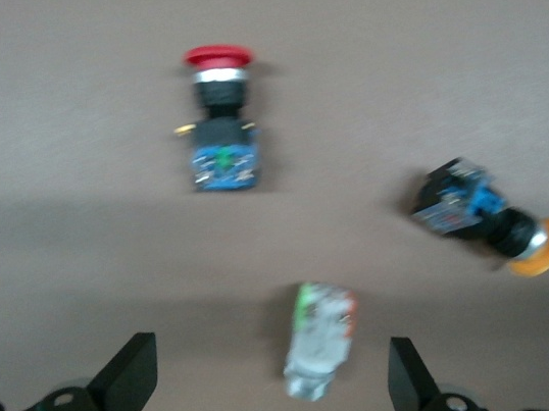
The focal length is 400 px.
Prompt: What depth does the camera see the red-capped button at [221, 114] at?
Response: 21.9 centimeters

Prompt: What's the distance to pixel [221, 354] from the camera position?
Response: 25.6 centimeters

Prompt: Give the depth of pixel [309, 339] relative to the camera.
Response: 21.9 centimeters

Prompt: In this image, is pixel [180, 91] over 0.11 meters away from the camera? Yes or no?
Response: yes

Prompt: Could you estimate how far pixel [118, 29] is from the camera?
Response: 24.3 centimeters

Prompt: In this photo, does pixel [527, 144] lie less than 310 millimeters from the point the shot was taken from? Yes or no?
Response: yes

